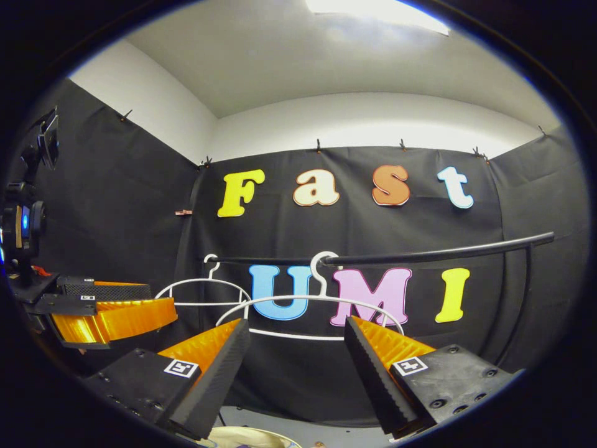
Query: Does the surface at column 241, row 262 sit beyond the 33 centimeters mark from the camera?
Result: yep
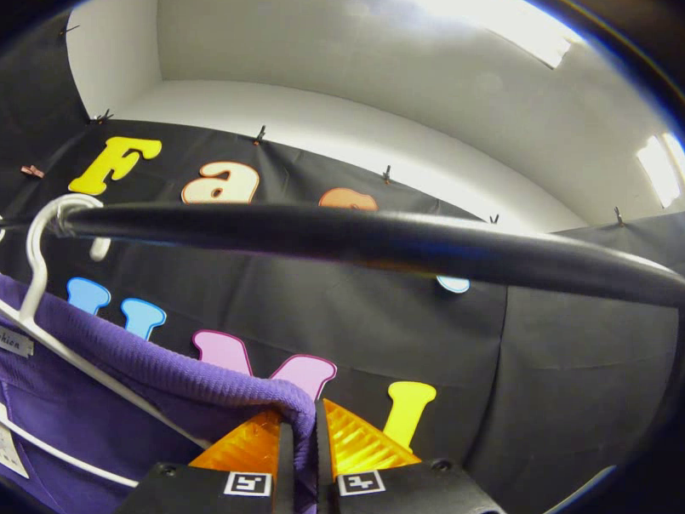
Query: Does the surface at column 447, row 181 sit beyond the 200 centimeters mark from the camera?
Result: nope
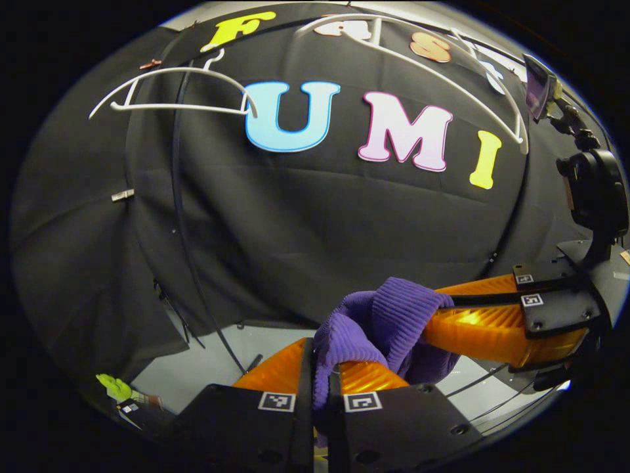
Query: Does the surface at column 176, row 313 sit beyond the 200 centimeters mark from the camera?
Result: nope
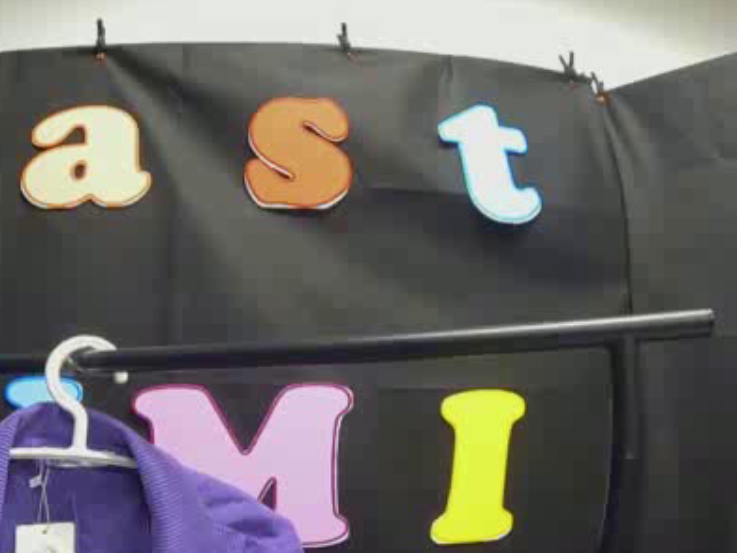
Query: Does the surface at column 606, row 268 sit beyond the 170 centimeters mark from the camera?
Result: nope
